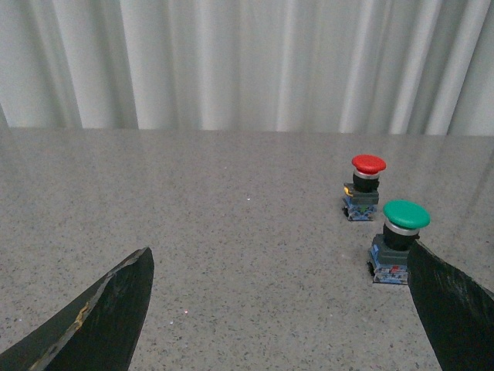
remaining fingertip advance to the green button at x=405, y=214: 13.7 cm
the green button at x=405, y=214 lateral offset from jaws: 12.6 cm to the right
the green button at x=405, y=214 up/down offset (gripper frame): 7.8 cm down
